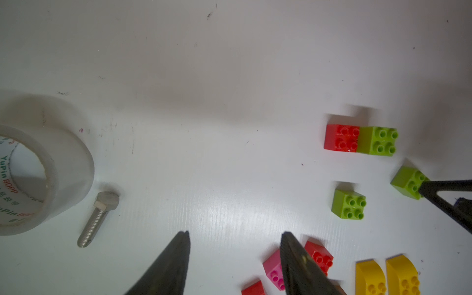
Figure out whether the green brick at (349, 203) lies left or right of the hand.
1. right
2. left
1
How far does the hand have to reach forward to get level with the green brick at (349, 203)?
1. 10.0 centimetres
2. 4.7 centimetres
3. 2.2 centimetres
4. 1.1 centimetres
1
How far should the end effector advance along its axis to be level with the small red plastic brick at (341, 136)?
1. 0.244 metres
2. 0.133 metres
2
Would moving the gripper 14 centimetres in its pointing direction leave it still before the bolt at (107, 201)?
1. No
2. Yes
1
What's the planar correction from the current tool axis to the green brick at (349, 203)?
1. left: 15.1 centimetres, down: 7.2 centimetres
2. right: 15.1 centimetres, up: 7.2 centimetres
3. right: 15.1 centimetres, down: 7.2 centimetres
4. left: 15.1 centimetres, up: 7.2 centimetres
3
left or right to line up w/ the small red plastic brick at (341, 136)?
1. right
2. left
1
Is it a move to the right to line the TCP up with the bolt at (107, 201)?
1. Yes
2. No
2
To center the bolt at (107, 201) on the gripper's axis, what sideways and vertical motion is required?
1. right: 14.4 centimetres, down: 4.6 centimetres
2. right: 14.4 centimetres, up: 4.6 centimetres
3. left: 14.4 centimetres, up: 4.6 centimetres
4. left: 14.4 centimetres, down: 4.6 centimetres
4
